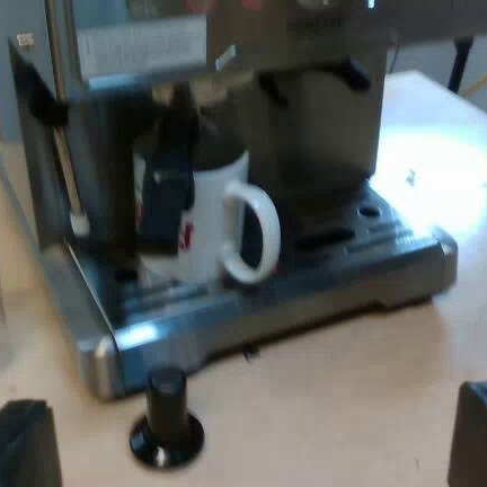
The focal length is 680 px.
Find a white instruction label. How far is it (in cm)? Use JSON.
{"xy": [168, 44], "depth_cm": 35.8}
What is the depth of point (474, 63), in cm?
157.1
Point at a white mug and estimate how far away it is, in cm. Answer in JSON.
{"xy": [210, 233], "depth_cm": 47.8}
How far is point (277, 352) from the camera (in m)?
0.533
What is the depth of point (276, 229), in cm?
45.4
